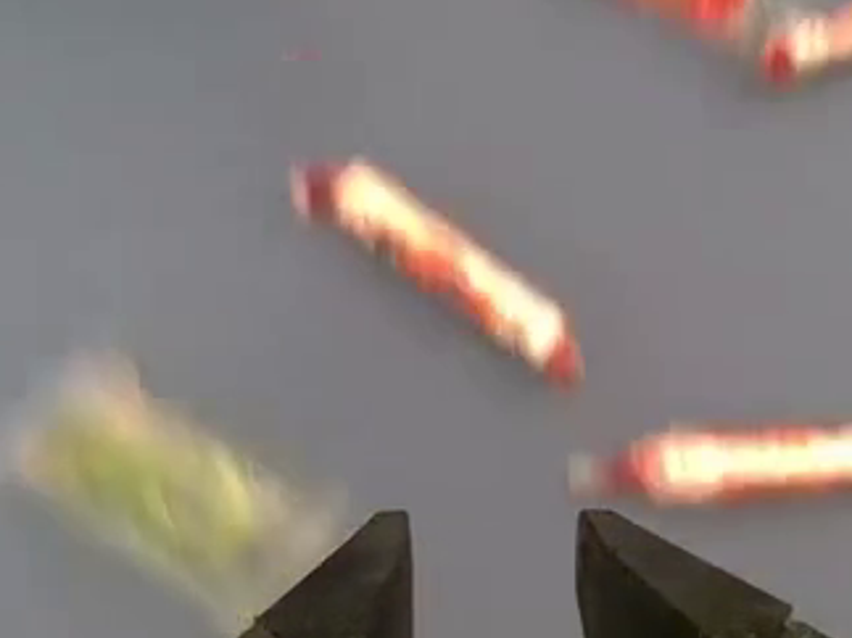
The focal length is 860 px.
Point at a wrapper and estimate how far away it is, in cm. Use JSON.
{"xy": [146, 478], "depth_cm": 17.3}
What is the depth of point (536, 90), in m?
0.232
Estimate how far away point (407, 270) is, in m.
0.206
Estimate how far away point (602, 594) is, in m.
0.094
